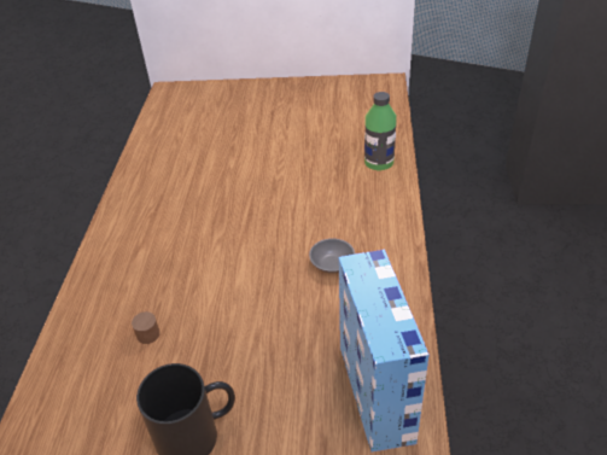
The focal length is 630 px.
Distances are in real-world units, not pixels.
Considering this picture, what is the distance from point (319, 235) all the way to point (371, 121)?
24.9 centimetres

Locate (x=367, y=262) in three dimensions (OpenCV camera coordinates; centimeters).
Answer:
(8.2, 4.5, 82.7)

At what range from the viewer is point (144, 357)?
974 millimetres

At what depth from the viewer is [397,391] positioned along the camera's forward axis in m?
0.761

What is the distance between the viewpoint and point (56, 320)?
1036 millimetres

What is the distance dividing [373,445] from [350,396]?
8.9 cm

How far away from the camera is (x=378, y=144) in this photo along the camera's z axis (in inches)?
48.97

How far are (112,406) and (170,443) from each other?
16.2cm

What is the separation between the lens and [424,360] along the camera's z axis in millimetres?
727

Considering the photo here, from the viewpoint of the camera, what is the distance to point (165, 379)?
2.763 ft

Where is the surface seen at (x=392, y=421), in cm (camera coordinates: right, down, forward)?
(11.1, 24.4, 80.7)

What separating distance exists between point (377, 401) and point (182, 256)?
50.4cm

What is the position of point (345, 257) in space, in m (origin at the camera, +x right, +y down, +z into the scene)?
(0.055, 0.039, 0.835)

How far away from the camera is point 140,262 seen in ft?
3.702

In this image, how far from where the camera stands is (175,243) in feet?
3.811

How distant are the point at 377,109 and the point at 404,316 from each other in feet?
1.830

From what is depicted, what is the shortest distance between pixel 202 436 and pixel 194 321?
0.243 metres

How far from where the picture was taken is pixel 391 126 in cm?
122.2
